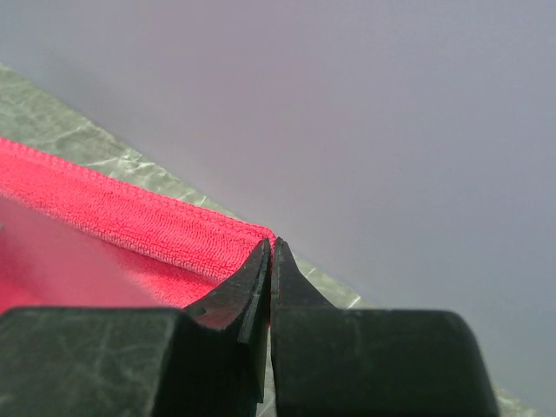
[request] What distance separates the spot at (313, 245) from the camera (centimetres)? Leave out the unit.
[reply] 42.7
[request] The spot at (90, 34) and the spot at (479, 65): which of them is farther from the lens?
[reply] spot at (90, 34)
[request] Which of the spot at (541, 380) and the spot at (29, 268) is at the greater distance from the camera?
[reply] spot at (541, 380)
